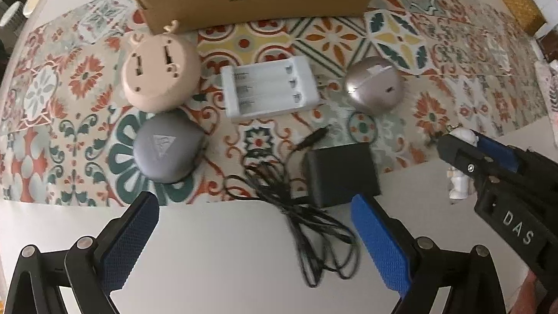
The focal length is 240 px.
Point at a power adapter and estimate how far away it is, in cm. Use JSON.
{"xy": [337, 173], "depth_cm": 15.4}
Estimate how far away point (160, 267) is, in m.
0.155
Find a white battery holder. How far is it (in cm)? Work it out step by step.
Position in the image: (279, 86)
Endpoints: (224, 94), (315, 82)
Span in the image = √((315 - 224)² + (94 - 82)²) = 92 px
True span ≈ 7.5 cm
Depth = focal length · true span / span in the image = 240 · 7.5 / 92 = 19.6 cm
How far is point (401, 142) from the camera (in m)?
0.187
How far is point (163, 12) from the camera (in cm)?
18.6
